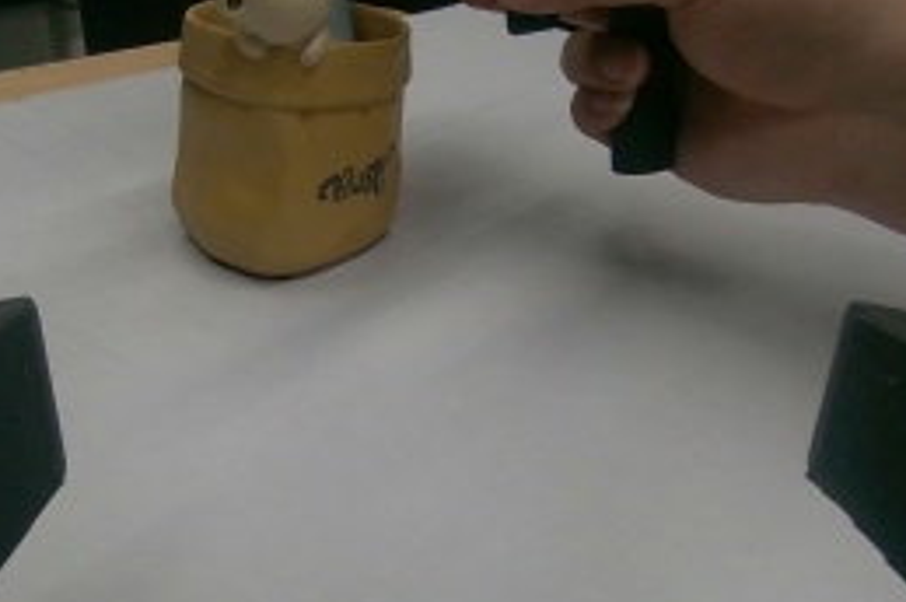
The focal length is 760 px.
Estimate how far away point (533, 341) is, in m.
0.254
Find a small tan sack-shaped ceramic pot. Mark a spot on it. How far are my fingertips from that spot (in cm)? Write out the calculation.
Where the fingertips would meet: pixel (433, 342), depth ≈ 10.8 cm
Small tan sack-shaped ceramic pot: pixel (288, 173), depth ≈ 24.3 cm
Ahead = object depth - fingertip depth = 24.3 - 10.8 = 13.5 cm
Right of the fingertips ≈ -4.0 cm
Down from the fingertips ≈ -6.0 cm
Total distance = √(ahead² + right² + down²) = √(13.5² + (-4.0)² + (-6.0)²) = 15.3 cm
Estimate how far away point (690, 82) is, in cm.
26.3
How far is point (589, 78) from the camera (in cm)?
26.2
